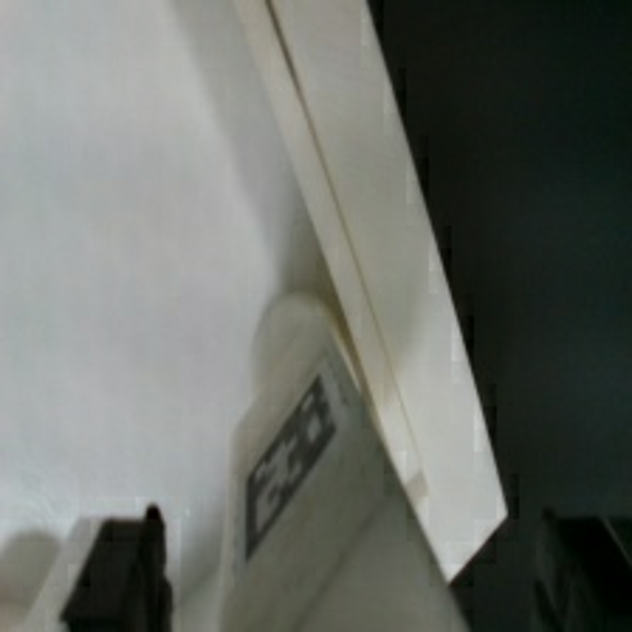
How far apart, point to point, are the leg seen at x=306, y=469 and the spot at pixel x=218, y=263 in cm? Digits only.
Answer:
6.9
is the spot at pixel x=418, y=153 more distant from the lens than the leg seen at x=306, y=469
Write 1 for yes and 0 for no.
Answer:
1
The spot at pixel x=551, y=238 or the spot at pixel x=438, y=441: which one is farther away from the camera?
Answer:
spot at pixel x=551, y=238
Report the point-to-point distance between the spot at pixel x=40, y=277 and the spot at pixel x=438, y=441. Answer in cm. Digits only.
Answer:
12.2
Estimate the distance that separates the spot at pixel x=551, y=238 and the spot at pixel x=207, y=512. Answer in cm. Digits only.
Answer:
13.2
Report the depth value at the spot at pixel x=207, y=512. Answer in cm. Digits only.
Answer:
15.2
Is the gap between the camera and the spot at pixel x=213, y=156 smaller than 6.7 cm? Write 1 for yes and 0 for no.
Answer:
0
